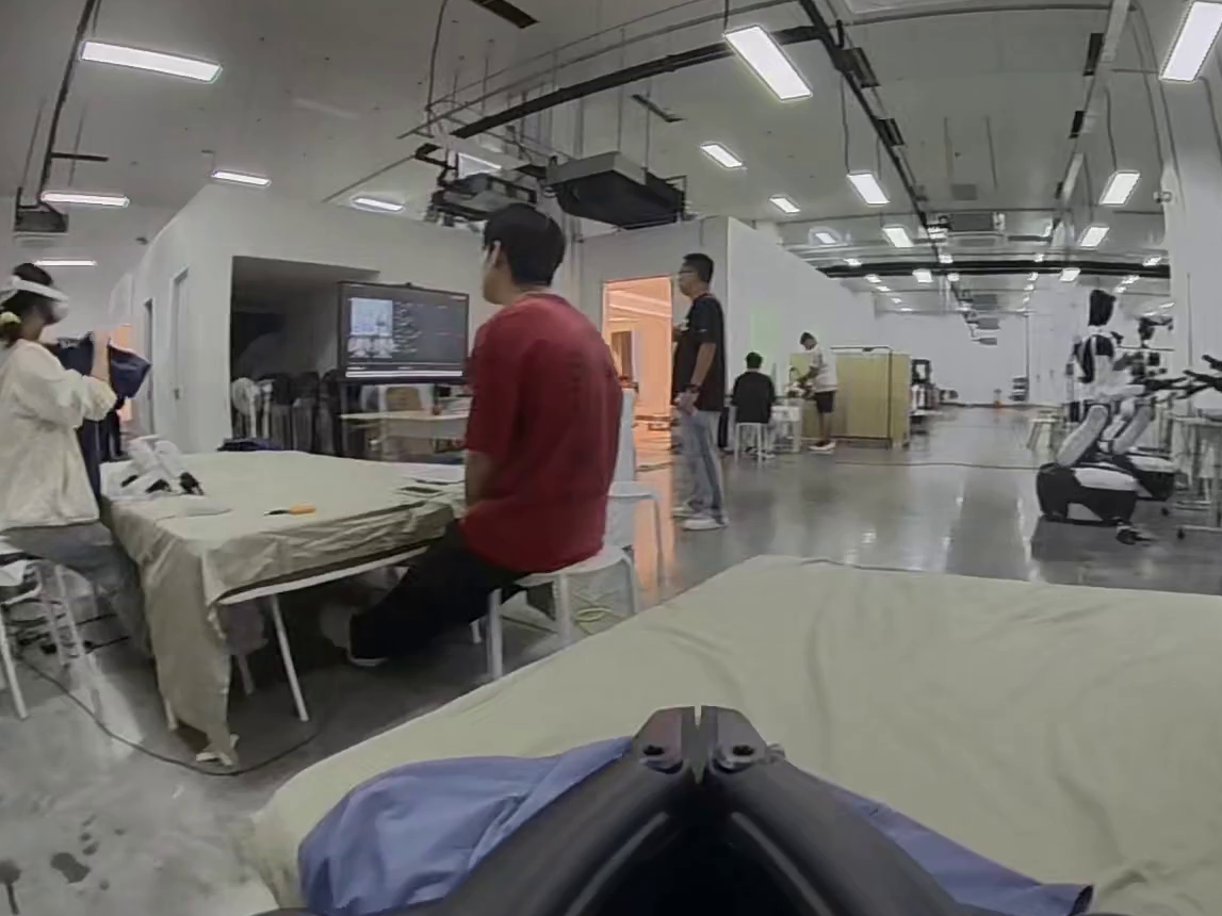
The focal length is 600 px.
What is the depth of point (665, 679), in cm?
77.5
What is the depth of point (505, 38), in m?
6.030
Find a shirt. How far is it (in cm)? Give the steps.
Pixel: (546, 391)
Edge pixels: (538, 571), (547, 294)
Size in pixels = sqrt((547 - 538)^2 + (571 - 294)^2) = 277 px
Real size: about 62.3 cm
Depth = focal length * real size / size in pixels = 600 * 62.3 / 277 = 134.9 cm
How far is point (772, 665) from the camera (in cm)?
81.1
